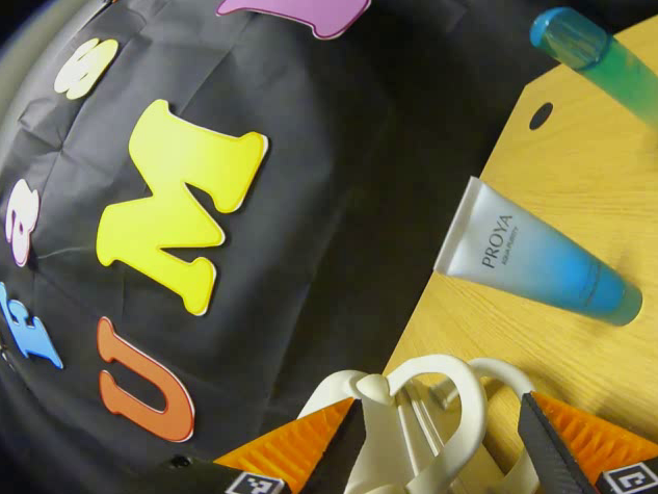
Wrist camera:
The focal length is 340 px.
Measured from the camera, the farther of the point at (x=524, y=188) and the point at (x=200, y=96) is the point at (x=200, y=96).
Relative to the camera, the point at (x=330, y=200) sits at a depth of 20 inches.
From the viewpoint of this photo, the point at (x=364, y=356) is 21 inches away.
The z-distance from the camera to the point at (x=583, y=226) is 9 inches.
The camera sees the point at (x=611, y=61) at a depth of 4 inches.
